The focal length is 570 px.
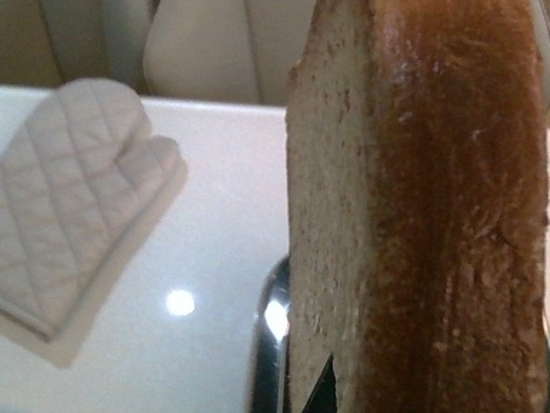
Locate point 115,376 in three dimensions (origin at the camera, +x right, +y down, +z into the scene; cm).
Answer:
(-13.1, 14.0, 48.0)

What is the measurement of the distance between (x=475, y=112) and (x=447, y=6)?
0.014 m

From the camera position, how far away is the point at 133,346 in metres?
0.495

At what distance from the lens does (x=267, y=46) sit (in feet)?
2.447

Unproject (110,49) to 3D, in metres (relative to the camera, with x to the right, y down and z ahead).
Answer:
(-0.217, -0.209, 0.788)

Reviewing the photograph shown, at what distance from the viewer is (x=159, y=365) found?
484mm

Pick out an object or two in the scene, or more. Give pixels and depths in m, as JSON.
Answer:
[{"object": "bread", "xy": [422, 200], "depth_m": 0.058}]

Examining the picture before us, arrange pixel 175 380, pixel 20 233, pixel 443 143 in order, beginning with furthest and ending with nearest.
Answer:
1. pixel 20 233
2. pixel 175 380
3. pixel 443 143

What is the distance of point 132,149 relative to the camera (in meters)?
0.596

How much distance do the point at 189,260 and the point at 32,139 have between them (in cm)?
20.7

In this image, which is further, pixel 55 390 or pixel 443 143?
pixel 55 390

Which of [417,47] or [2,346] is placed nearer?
[417,47]

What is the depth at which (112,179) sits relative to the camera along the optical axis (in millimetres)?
568

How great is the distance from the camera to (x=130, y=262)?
1.788 feet

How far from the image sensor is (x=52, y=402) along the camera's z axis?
0.470 m

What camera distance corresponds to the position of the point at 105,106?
621 mm

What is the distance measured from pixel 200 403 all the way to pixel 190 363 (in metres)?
0.036

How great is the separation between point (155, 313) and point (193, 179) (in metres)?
0.153
